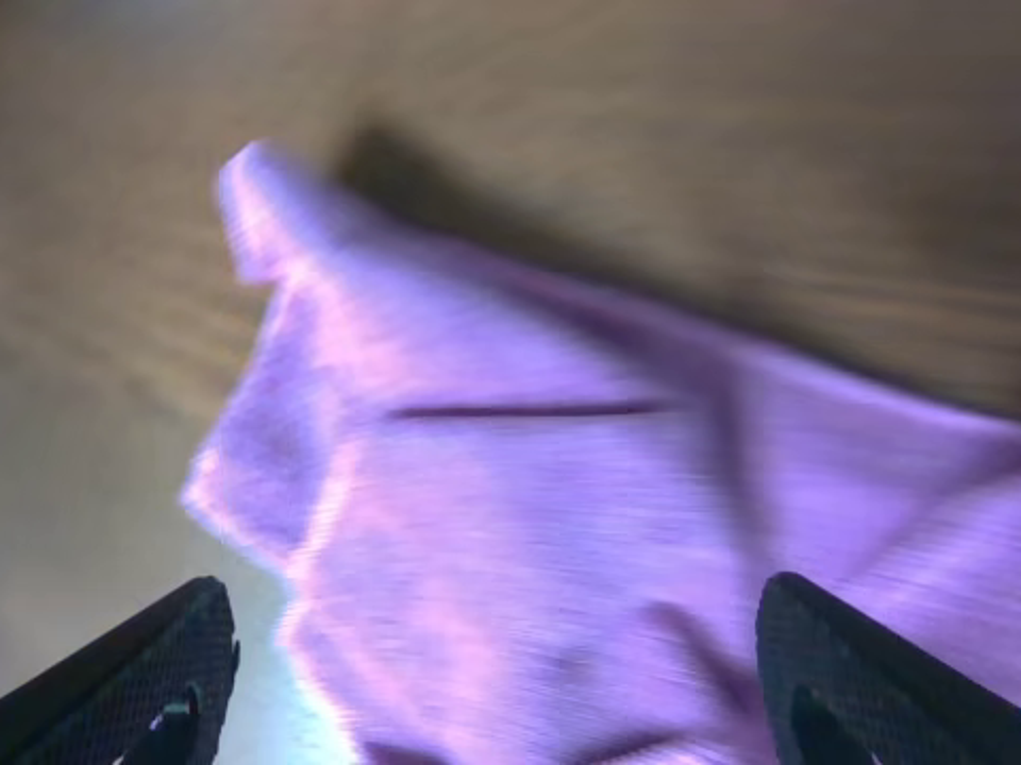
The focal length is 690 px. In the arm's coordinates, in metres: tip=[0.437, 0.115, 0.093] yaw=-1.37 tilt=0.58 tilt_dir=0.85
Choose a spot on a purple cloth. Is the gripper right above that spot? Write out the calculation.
Purple cloth: at (526, 466)
Spot straight below the gripper: (622, 514)
Error right in the image: about -0.028 m
Error up in the image: about 0.012 m
Image right, in the arm's axes = (cos(yaw), sin(yaw)) = (cos(-1.37), sin(-1.37)) = (0.199, -0.980)
Image up, in the arm's axes = (-sin(yaw), cos(yaw)) = (0.980, 0.199)
Move = error right * image right + error up * image up = -0.028 * (0.199, -0.980) + 0.012 * (0.980, 0.199) = (0.006, 0.030) m
Goal = tip + move = (0.437, 0.115) + (0.006, 0.030) = (0.443, 0.145) m
Length of the move = sqrt(0.006^2 + 0.030^2) = 0.031 m
Lined up (within 0.02 m)? 0.031 >= 0.02, so no
